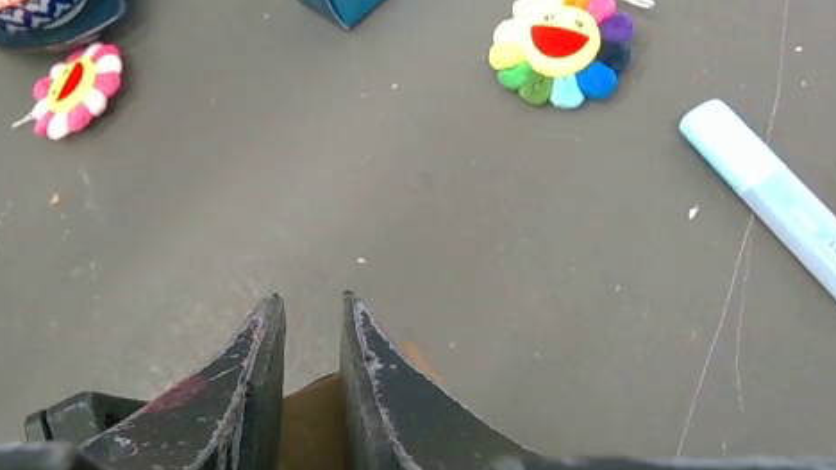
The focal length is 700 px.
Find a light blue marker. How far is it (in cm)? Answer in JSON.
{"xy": [783, 202], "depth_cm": 30.5}
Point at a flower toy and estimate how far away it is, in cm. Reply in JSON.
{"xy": [560, 52], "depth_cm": 36.2}
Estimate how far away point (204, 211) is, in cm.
39.5
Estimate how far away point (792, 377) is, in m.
0.289
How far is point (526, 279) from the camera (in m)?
0.334
